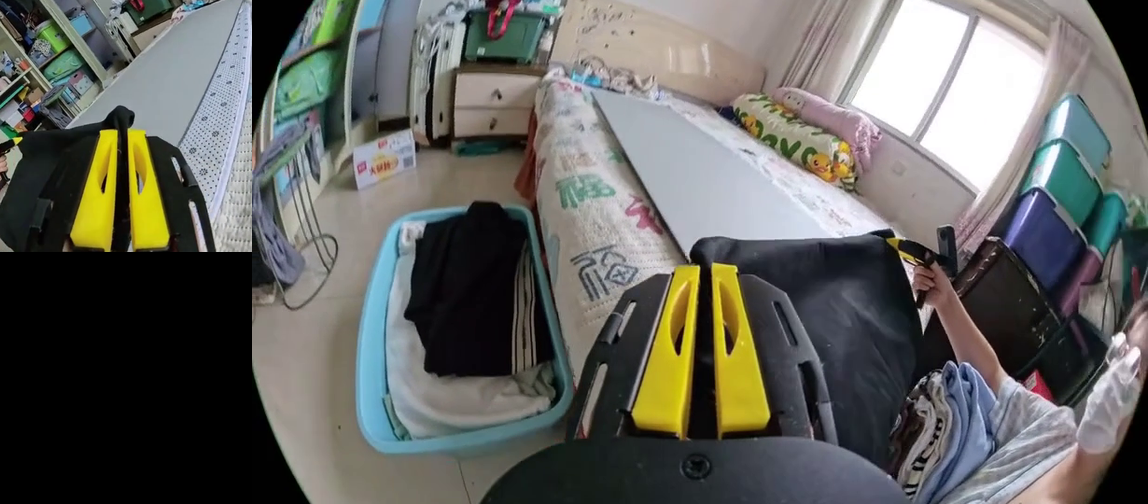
camera to the surface at column 201, row 3 longer than camera to the surface at column 32, row 119? (Y/N)
N
I want to know how far the surface at column 100, row 49 is from the camera. Measure in m. Digits only.
3.0
Find the depth of the surface at column 154, row 2. Measure in m. Digits only.
1.8
At what distance from the camera does the surface at column 219, row 169 appear in m? Digits only.
0.2
The surface at column 205, row 146 or the surface at column 100, row 206, which one's closer?
surface at column 100, row 206
dist the surface at column 100, row 49 to the surface at column 154, row 2 in m? Digits only.
1.5
Measure the straight-line distance from the surface at column 100, row 206 to the surface at column 205, row 146. Measure in m. Digits only.
0.2
I want to know how far the surface at column 219, row 169 is from the surface at column 201, row 3. Measure in m. Digits only.
1.6
